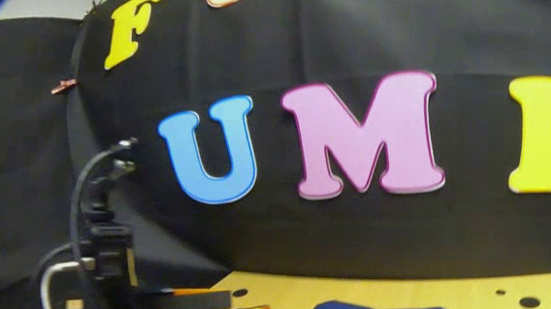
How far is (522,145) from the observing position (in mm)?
538

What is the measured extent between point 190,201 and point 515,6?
1.116 metres

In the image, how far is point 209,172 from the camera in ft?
3.054

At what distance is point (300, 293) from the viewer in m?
0.818

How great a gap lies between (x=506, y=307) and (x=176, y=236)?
111.3 cm

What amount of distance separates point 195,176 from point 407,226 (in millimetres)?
651

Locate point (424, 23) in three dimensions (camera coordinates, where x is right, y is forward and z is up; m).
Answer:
(0.298, 0.594, 0.355)

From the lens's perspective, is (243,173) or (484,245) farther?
(243,173)

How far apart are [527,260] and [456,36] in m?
0.684

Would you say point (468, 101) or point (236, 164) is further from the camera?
point (236, 164)

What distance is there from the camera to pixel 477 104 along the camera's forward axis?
0.575 m

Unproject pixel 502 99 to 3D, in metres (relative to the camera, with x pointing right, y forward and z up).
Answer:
(0.477, 0.546, 0.167)

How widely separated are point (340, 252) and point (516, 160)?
1.827ft

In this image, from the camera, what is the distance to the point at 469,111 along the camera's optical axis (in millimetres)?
587

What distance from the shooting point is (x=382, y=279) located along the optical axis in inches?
30.79

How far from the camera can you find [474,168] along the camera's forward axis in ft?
1.983

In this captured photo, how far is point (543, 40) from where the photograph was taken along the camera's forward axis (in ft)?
1.531

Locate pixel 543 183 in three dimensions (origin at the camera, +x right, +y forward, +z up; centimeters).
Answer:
(61.0, 51.9, -4.9)

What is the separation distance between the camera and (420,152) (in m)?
0.657

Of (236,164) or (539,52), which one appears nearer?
(539,52)

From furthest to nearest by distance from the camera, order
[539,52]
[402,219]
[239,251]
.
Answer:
[239,251] → [402,219] → [539,52]

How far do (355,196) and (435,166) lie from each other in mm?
220

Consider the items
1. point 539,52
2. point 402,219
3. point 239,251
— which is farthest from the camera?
point 239,251
